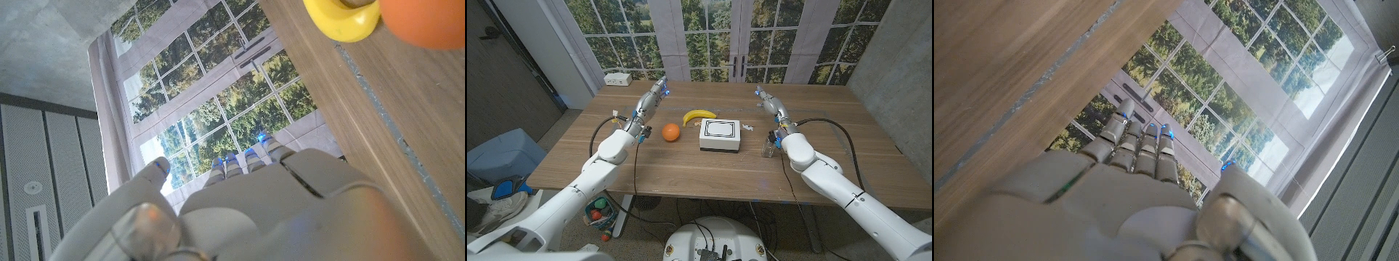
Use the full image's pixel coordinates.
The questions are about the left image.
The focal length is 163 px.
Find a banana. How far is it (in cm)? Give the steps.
Location: (341, 17)
Edges: (313, 21), (378, 21)
Size in the image = 378 - 313 = 65 px
True size ~ 8.2 cm
Distance from the camera = focal length * true size / size in the image = 163 * 8.2 / 65 = 20.6 cm
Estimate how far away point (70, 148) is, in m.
1.21
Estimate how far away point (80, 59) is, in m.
1.04
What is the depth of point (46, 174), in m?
1.08
